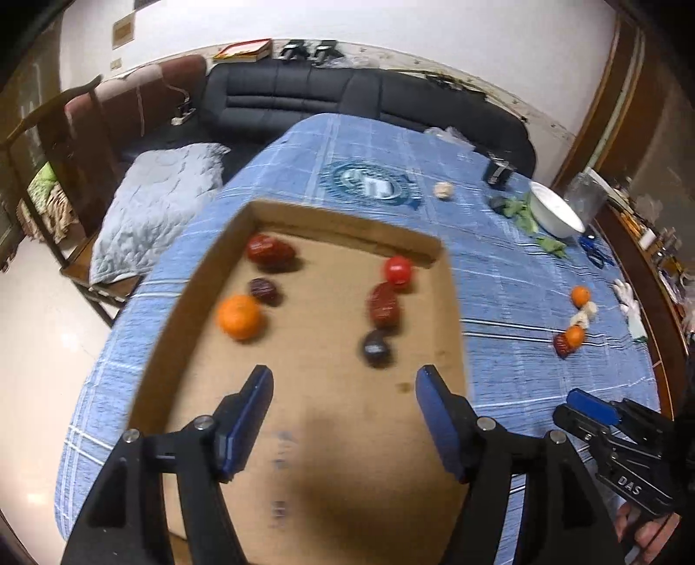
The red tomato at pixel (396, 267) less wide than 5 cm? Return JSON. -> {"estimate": true}
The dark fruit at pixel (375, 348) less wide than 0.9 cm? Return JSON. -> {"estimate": false}
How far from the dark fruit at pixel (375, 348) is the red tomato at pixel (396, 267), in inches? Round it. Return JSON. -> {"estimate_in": 3}
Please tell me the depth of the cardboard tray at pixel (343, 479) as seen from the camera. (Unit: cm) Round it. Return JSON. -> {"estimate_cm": 14}
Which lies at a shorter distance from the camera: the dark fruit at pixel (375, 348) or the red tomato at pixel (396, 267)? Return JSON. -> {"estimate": "dark fruit"}
